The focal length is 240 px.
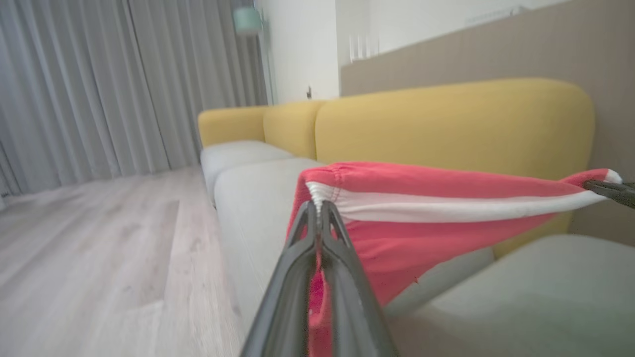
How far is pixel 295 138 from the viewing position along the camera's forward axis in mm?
1697

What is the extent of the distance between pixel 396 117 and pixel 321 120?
58.5 centimetres

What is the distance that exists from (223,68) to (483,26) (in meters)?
2.950

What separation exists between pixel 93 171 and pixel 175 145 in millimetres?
922

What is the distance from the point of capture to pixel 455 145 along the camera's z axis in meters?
0.666

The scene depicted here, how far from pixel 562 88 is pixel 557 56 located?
8.23 inches

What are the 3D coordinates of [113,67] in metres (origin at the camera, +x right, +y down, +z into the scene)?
(-2.188, -1.311, 2.510)

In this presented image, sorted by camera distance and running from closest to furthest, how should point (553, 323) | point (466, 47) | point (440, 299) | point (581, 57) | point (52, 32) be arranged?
1. point (553, 323)
2. point (440, 299)
3. point (581, 57)
4. point (466, 47)
5. point (52, 32)

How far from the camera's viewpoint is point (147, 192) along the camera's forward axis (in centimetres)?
216.0

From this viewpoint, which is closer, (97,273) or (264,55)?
(97,273)

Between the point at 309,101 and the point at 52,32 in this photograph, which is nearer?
the point at 309,101

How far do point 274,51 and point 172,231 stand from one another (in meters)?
2.271

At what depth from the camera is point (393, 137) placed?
0.879m

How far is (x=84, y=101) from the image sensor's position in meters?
2.512

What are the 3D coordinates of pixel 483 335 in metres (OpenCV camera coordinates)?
(0.194, 0.172, 0.274)

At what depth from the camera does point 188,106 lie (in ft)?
9.621

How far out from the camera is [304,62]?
2085mm

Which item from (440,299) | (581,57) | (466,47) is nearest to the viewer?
(440,299)

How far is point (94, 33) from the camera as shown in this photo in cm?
238.3

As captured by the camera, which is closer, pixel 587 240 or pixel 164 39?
pixel 587 240

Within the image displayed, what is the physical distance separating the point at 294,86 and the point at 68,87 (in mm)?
2356

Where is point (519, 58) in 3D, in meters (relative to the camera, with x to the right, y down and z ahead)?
(0.642, -0.417, 0.740)

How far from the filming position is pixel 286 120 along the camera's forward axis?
1.815 meters
